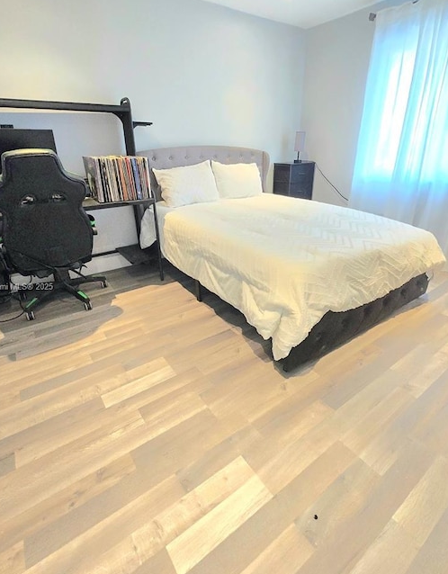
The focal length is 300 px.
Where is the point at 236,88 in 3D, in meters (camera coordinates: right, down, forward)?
(0.14, -2.28, 3.50)

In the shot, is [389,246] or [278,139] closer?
[389,246]

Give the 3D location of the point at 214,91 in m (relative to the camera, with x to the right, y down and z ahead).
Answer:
(-0.10, -2.15, 3.34)

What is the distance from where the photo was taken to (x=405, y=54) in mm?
2946

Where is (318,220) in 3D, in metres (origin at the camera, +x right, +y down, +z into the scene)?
(0.72, -0.50, 2.31)

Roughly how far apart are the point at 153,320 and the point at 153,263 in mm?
1113

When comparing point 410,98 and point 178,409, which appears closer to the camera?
point 178,409

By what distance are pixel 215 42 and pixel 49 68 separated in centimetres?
169

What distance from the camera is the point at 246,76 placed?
3.53m

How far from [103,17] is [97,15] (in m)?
0.05

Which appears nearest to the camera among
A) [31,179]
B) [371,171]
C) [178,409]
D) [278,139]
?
[178,409]

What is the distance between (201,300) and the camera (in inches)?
98.5

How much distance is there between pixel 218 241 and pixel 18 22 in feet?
7.41

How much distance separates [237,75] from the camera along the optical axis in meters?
3.45

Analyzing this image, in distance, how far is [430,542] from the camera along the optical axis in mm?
1007

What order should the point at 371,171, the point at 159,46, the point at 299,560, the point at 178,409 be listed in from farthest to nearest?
the point at 371,171 → the point at 159,46 → the point at 178,409 → the point at 299,560

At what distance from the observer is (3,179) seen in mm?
1719

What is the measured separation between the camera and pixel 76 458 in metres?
1.28

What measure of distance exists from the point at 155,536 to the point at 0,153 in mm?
2660

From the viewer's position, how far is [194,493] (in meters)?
1.14

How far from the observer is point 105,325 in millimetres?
2181

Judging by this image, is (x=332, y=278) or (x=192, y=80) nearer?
(x=332, y=278)

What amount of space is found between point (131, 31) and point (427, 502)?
379 cm
